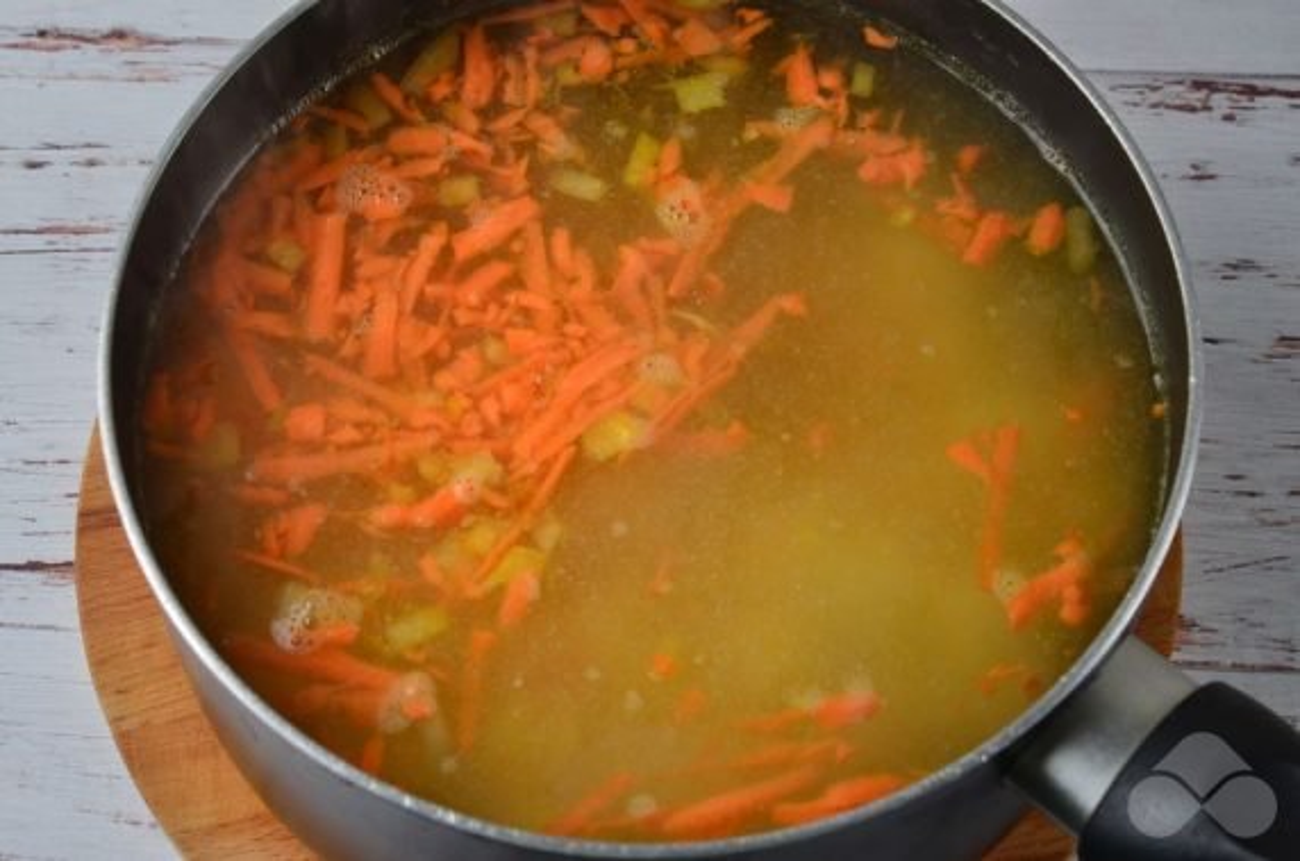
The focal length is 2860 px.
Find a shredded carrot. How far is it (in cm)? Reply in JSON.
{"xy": [326, 276], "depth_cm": 51.4}
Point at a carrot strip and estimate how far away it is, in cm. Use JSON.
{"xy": [342, 460], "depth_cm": 49.6}
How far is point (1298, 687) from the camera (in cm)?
56.6
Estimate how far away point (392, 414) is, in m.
0.50
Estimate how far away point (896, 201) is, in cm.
52.6
